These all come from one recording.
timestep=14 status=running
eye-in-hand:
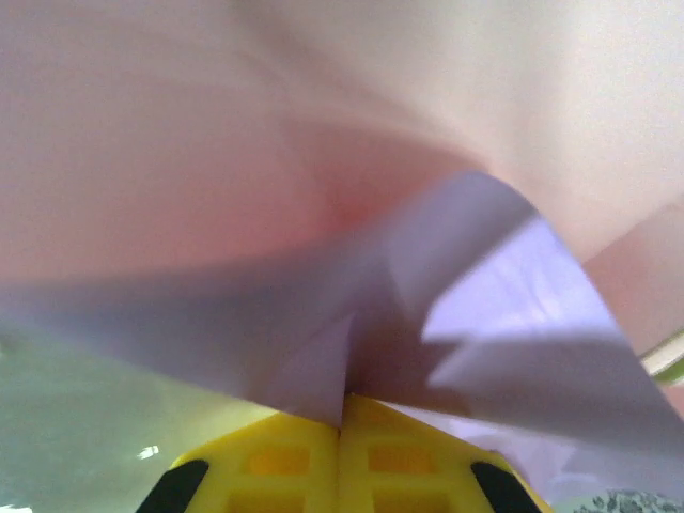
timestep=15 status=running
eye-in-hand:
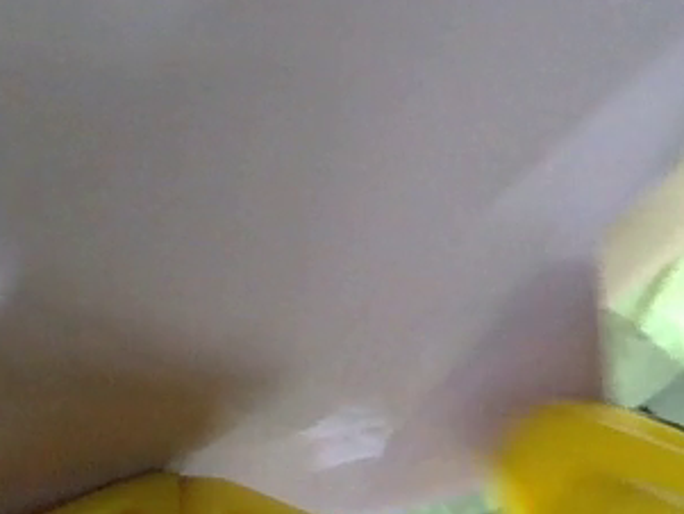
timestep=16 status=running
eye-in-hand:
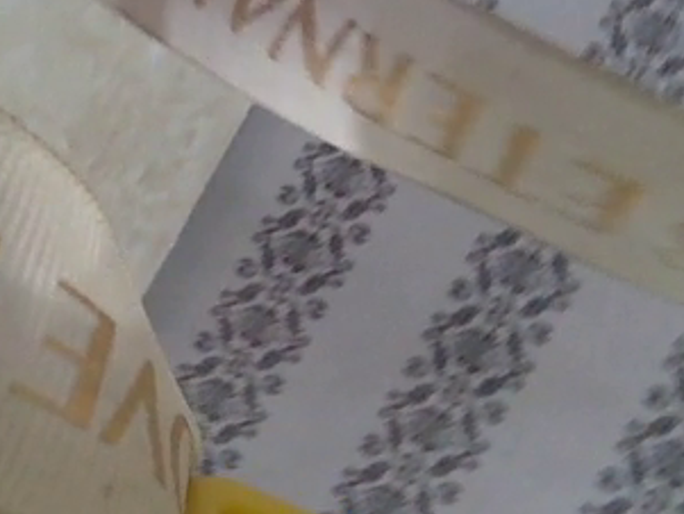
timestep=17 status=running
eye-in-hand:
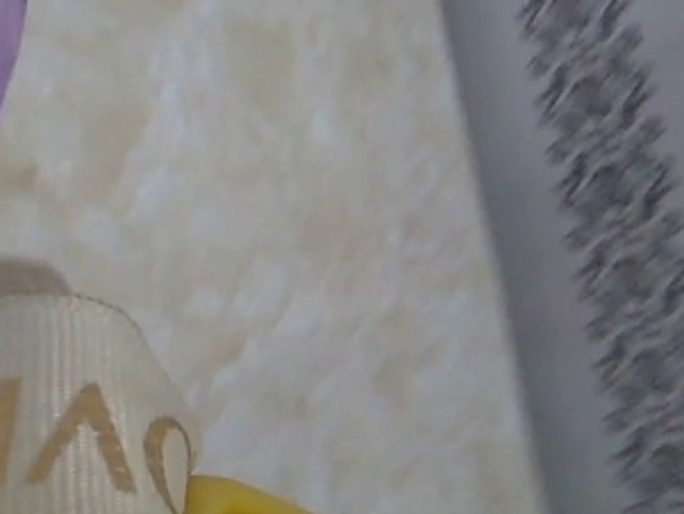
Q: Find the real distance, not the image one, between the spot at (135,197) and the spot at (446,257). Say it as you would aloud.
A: twenty-six centimetres
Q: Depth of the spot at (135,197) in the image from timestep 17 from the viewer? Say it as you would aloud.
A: thirty-two centimetres
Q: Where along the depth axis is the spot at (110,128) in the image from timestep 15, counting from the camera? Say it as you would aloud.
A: seven centimetres
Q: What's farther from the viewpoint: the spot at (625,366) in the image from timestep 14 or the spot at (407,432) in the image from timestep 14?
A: the spot at (625,366) in the image from timestep 14
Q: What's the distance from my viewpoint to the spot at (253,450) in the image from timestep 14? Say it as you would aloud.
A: seven centimetres
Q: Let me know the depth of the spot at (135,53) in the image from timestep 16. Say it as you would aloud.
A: thirty-nine centimetres
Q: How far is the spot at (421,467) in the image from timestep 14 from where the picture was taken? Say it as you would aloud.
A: seven centimetres
